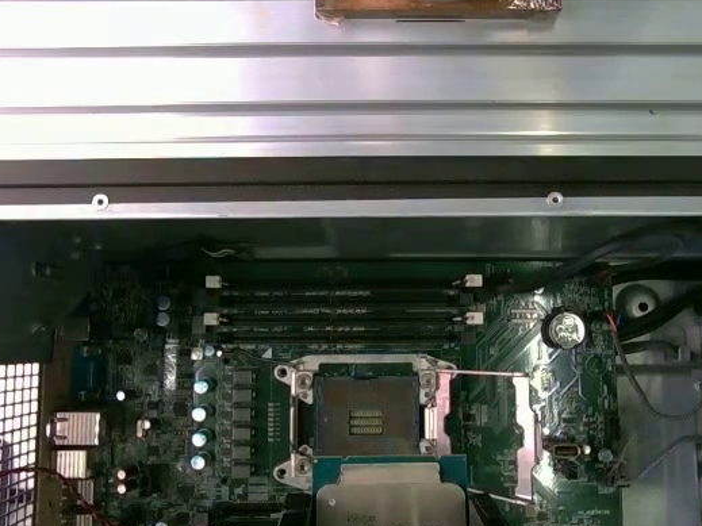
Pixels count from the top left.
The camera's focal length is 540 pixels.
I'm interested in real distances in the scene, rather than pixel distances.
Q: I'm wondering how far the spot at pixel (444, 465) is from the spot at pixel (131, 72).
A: About 0.319 m apart.
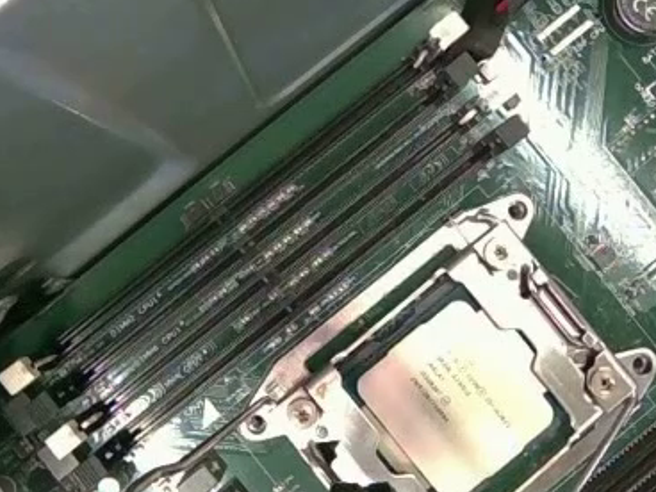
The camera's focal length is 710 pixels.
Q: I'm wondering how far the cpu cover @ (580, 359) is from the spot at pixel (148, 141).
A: About 0.129 m apart.
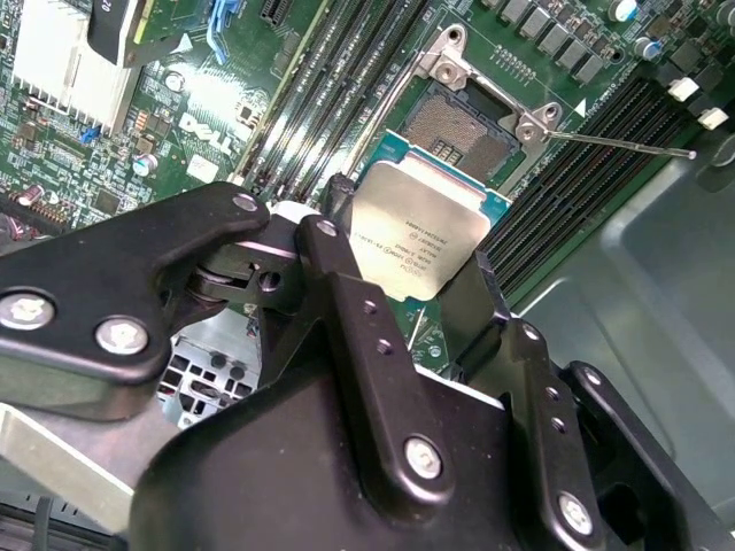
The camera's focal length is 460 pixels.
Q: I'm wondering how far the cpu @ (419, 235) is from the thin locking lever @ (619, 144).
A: About 0.123 m apart.
